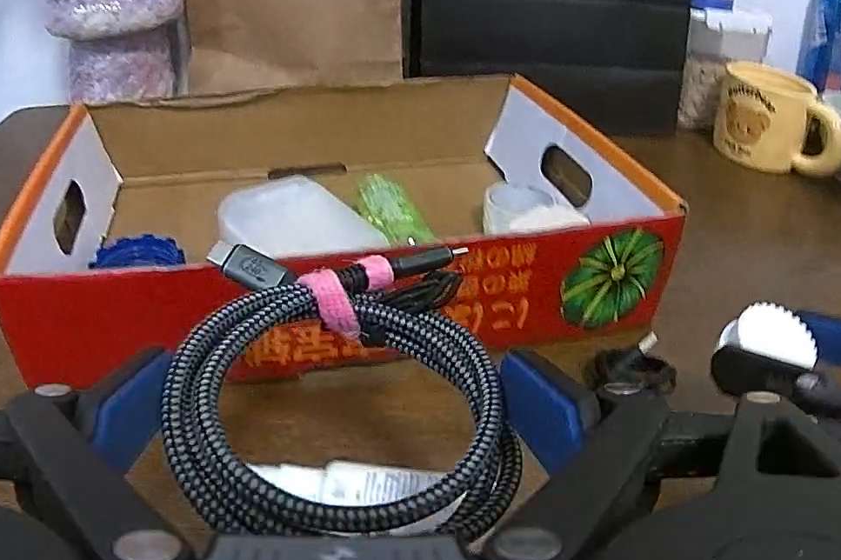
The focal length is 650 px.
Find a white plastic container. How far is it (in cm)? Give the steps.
Pixel: (288, 216)
Edge pixels: (219, 219), (357, 213)
Size in the image = sqrt((357 - 219)^2 + (219 - 213)^2) = 138 px
Actual size ≈ 7.9 cm
Depth = focal length * actual size / size in the image = 650 * 7.9 / 138 = 37.2 cm
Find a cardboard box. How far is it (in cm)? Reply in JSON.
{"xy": [123, 169], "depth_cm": 47.7}
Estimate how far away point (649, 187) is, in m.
0.325
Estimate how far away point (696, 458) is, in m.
0.086
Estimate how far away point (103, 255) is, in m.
0.359
